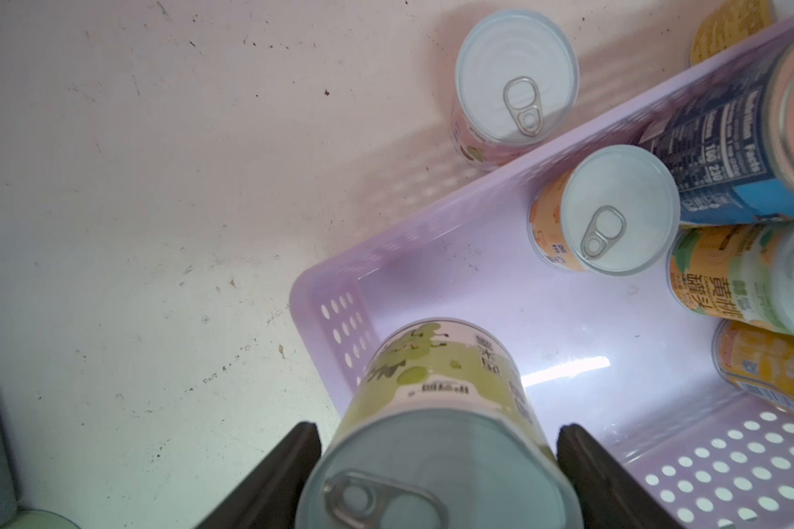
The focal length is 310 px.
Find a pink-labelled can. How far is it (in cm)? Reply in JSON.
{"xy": [518, 74], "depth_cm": 18.4}
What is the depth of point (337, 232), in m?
0.24
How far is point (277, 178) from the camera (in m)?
0.24
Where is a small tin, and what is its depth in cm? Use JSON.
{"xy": [603, 215], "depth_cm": 18.8}
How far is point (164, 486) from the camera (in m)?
0.24
